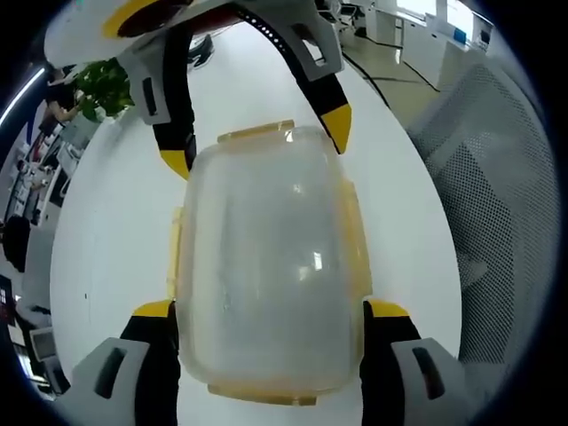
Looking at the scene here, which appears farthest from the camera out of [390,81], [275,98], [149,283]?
[390,81]

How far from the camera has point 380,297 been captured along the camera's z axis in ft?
0.44

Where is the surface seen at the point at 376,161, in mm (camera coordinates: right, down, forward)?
(108, -60, 184)

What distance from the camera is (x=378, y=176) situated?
17.7 cm

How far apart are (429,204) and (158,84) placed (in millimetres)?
250

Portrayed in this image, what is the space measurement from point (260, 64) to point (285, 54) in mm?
378

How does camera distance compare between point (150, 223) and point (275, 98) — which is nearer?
point (150, 223)

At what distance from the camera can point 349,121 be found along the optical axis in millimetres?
106

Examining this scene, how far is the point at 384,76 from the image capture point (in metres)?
1.40

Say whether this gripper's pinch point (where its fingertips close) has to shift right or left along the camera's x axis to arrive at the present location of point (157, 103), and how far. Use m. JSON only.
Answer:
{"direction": "left", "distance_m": 0.071}

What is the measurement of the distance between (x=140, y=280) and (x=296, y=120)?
30.2 centimetres

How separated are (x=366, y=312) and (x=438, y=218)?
141 mm

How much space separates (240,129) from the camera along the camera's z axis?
0.25 m

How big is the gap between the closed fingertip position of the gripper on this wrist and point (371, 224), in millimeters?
105

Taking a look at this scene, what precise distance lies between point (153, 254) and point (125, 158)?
0.30 metres

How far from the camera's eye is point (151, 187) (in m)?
0.25

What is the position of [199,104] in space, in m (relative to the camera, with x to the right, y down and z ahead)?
(-0.164, -0.226, 0.311)

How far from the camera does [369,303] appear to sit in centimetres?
9.4

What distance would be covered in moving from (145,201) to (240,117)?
0.648ft

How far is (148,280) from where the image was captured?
187 millimetres

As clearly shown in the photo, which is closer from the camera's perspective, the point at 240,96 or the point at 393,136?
the point at 393,136

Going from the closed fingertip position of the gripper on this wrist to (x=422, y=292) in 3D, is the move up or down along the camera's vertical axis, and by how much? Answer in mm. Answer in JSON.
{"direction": "down", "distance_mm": 21}

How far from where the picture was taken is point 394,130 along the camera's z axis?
0.639 ft

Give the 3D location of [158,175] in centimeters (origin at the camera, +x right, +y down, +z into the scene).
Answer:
(-19.5, -6.4, 25.3)

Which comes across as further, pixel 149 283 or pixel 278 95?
pixel 278 95

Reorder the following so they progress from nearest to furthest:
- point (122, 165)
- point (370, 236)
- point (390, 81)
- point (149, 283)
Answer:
point (370, 236) → point (149, 283) → point (122, 165) → point (390, 81)

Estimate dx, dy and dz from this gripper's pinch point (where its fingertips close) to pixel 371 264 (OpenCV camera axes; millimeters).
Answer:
(84, -7, 24)
